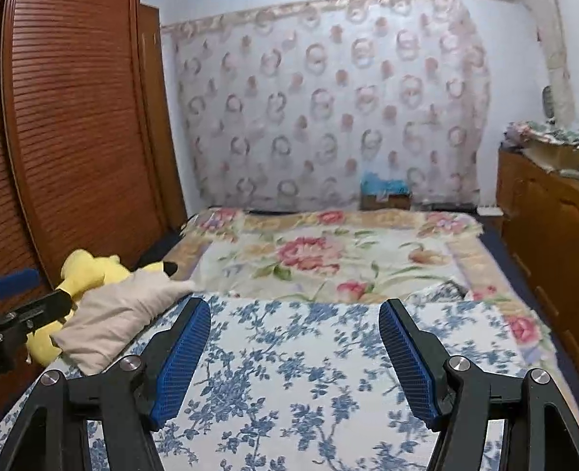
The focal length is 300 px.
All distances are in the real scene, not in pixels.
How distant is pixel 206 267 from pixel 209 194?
4.411 ft

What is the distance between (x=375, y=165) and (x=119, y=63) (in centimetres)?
172.4

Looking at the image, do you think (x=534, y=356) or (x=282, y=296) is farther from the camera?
(x=282, y=296)

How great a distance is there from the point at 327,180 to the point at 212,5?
1.65 m

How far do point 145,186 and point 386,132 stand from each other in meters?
1.57

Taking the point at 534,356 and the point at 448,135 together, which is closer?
the point at 534,356

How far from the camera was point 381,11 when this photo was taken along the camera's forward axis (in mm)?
1590

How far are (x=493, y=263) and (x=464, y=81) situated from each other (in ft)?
4.48

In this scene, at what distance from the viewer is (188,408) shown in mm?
378

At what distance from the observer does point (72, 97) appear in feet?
2.65

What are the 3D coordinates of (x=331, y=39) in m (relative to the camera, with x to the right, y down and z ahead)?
(0.285, -1.328, 1.764)

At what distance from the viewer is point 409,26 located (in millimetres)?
1593

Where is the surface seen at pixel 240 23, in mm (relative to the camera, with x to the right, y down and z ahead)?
(-364, -1535, 1819)

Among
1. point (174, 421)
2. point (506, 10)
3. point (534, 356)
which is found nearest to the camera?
point (174, 421)

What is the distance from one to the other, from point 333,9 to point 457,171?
1.43m

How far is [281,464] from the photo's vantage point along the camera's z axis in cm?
29.3

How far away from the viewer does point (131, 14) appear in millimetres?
995

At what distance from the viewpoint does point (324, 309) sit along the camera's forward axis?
549 millimetres

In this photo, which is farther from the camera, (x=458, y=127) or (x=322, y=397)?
(x=458, y=127)

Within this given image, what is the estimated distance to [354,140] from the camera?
2039 mm

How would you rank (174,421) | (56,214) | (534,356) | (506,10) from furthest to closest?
(506,10)
(56,214)
(534,356)
(174,421)

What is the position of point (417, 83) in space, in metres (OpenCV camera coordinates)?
(0.867, -1.024, 1.762)

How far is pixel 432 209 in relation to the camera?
6.275 feet
